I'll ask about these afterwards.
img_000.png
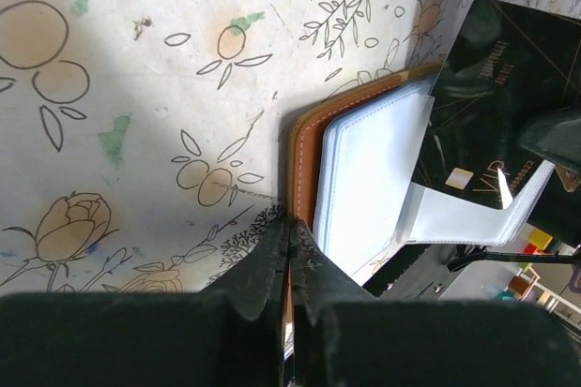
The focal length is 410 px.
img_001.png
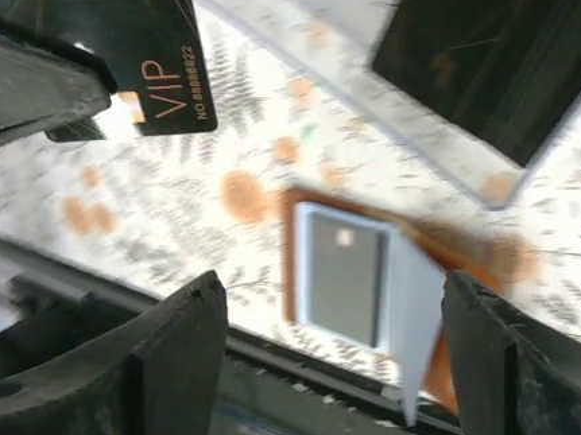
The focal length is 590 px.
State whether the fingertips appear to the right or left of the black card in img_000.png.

left

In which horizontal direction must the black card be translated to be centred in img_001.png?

left

